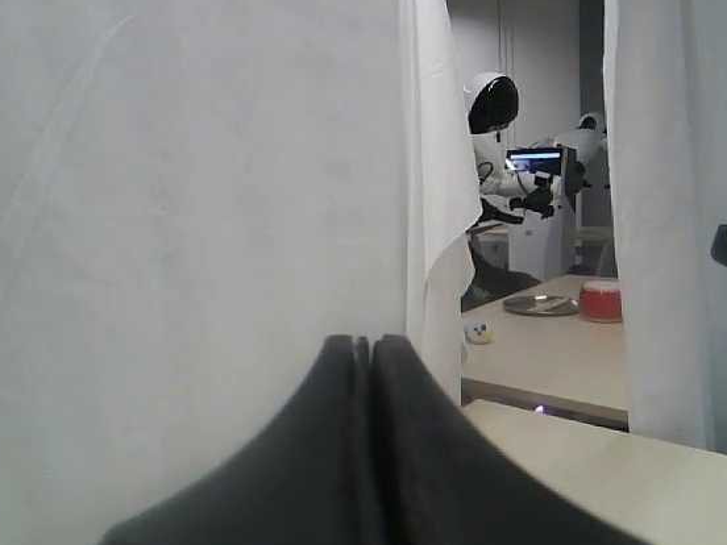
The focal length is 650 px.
Work out which of pixel (x=559, y=281) and pixel (x=229, y=375) is closer to the camera.
Answer: pixel (x=229, y=375)
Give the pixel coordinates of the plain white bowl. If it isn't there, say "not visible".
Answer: not visible
Point to the red bowl. If it isn't there, say "not visible".
Answer: (x=599, y=299)
Measure pixel (x=374, y=319) to pixel (x=682, y=516), straight line. In inches, please. No need to be exact. Say it as you would aloud.
Answer: nineteen inches
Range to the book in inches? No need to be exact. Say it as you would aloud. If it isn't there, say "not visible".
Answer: not visible
